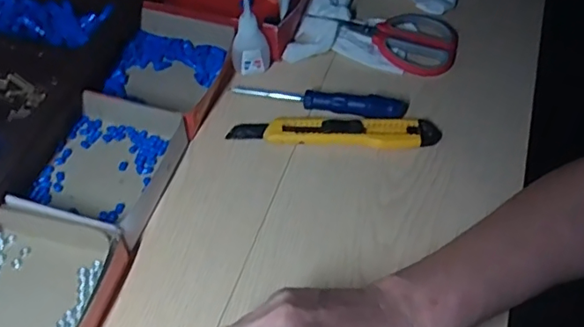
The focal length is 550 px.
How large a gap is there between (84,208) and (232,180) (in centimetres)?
12.1

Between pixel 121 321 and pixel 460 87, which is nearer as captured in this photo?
pixel 121 321

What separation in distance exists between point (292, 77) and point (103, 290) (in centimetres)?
26.1

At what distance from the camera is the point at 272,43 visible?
0.52 meters

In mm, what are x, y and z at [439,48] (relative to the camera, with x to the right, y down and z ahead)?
(144, -113, 537)

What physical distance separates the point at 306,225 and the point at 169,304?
117 millimetres

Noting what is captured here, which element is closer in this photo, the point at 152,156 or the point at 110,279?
the point at 110,279

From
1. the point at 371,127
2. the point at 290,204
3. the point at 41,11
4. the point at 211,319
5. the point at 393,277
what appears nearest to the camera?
the point at 393,277

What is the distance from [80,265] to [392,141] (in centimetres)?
27.0

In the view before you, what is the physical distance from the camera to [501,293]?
1.121ft

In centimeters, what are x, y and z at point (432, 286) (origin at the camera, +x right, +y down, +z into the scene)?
(8.6, 7.5, 33.7)

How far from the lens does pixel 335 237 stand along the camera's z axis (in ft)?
1.40

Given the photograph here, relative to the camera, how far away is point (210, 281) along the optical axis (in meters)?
0.41

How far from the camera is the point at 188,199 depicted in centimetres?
45.8

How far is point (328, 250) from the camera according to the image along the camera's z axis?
0.42 meters

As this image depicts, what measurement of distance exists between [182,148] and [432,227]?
21.6 centimetres

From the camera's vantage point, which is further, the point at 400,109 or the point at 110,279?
the point at 400,109

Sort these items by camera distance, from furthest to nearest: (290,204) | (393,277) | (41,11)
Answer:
(41,11)
(290,204)
(393,277)

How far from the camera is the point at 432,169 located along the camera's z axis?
1.551 ft

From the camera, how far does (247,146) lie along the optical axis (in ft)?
1.57

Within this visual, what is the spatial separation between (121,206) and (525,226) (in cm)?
30.3

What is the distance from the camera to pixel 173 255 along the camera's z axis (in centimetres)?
42.8

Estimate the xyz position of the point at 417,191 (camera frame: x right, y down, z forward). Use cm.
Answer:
(10.5, 2.3, 45.9)
